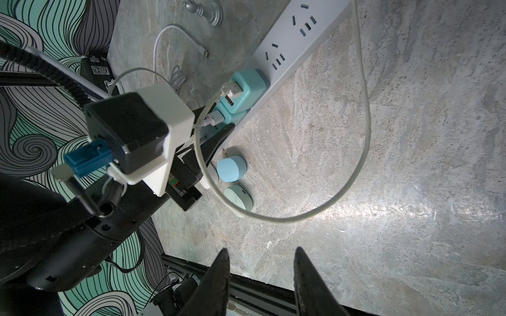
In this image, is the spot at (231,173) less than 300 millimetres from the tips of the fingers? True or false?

true

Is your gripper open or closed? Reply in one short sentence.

My gripper is open, with a gap between its two dark fingers.

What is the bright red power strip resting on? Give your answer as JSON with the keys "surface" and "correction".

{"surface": "a grey, stone-patterned surface", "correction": "The power strip is white, not bright red."}

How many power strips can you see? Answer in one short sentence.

I can see one power strip.

